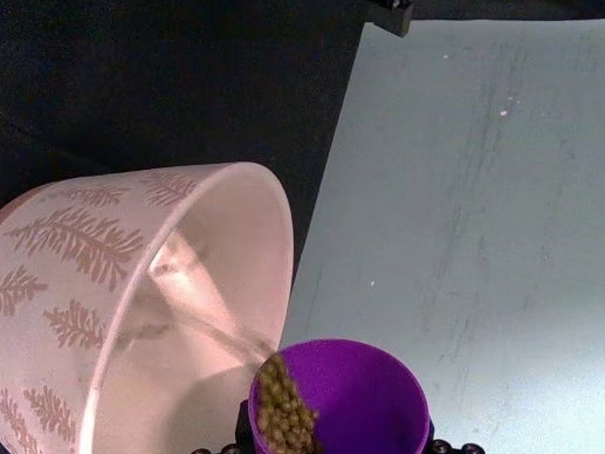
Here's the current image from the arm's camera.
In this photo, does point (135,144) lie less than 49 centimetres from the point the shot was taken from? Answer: Yep
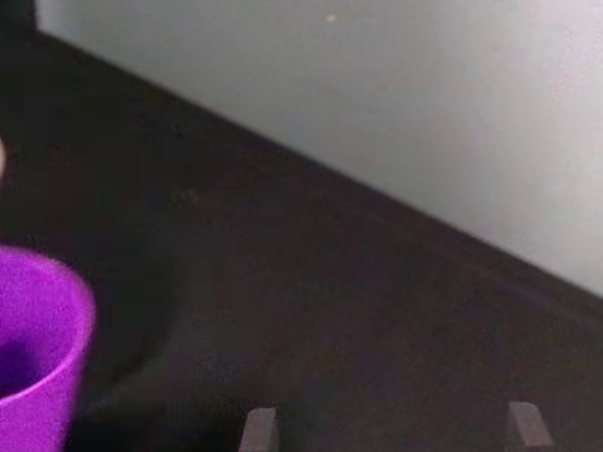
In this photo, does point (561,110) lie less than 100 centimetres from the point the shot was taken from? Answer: Yep
